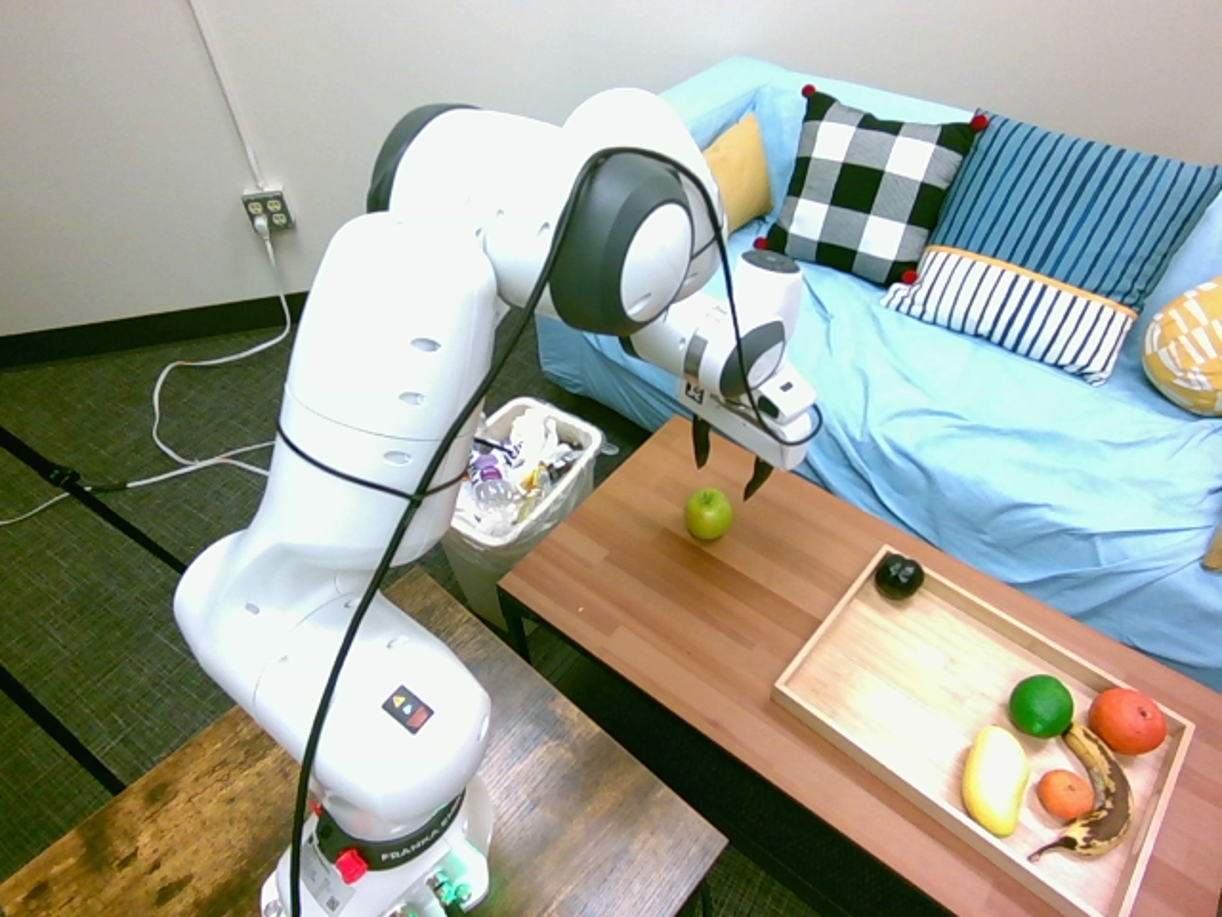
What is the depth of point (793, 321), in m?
0.856
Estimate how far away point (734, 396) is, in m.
0.811
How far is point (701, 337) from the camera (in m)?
0.797
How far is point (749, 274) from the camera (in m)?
0.814
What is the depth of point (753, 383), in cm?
80.9
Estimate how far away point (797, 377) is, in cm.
92.2
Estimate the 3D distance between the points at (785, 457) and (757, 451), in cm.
5.7
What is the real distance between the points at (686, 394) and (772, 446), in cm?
14.7
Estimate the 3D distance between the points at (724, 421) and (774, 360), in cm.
19.0
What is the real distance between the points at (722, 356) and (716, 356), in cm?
0.6
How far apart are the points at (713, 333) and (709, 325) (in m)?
0.010
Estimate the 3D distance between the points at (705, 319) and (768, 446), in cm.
22.5
